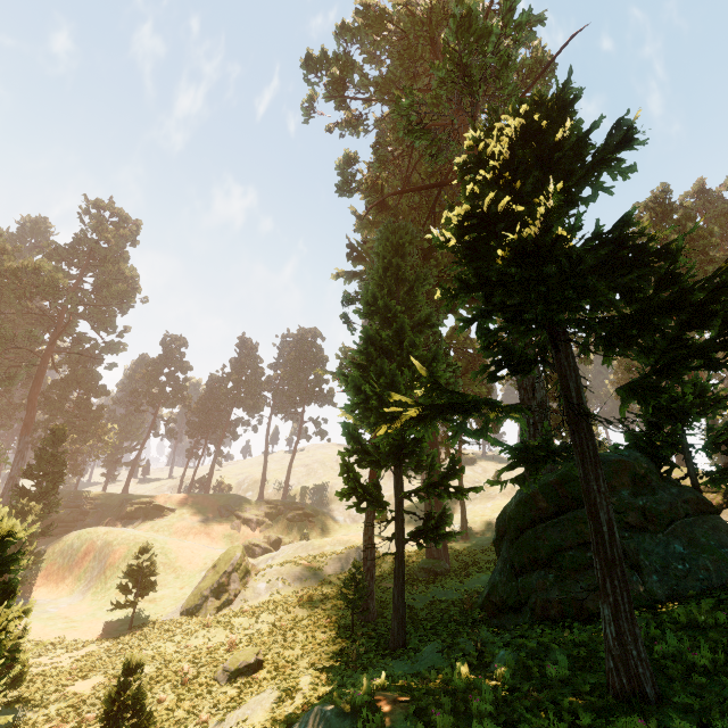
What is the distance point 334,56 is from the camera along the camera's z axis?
25.4 m

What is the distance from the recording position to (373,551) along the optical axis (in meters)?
23.5

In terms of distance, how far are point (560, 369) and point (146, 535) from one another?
164 ft

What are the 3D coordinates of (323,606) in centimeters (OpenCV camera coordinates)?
(-268, 1614, 2419)

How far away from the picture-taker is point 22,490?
35.9 metres

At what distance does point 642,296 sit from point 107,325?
223 feet

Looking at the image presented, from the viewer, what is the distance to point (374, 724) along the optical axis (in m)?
7.13

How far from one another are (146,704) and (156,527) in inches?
1718

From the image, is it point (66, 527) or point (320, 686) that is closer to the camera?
point (320, 686)

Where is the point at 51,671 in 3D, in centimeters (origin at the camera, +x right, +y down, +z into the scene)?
(-1737, 1712, 2025)

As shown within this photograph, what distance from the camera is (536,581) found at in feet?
47.7

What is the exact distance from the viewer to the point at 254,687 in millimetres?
16047

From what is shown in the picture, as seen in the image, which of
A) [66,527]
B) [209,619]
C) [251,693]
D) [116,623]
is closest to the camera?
[251,693]

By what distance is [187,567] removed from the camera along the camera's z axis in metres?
39.6

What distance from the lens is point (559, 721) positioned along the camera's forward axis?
6367mm

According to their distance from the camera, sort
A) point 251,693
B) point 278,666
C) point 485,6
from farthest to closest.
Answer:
point 485,6 → point 278,666 → point 251,693

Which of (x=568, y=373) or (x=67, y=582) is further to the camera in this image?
(x=67, y=582)

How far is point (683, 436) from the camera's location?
50.2ft

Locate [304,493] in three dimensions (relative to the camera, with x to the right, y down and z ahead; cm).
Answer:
(-1189, 2571, 7250)

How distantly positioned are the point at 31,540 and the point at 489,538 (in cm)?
4393

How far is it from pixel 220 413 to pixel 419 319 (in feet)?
191

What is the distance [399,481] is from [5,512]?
50.5ft

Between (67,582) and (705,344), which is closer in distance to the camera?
(705,344)
